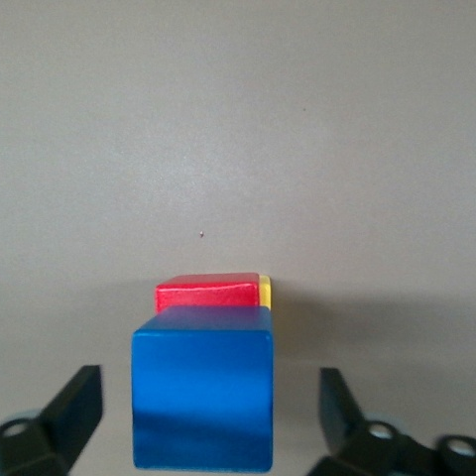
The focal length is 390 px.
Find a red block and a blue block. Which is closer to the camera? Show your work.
Red block: pixel (205, 294), depth ≈ 18.9 cm
Blue block: pixel (203, 387), depth ≈ 13.6 cm
Depths: 13.6 < 18.9
Closer: blue block
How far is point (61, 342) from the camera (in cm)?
28.5
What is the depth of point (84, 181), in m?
0.284
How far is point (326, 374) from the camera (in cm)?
14.0
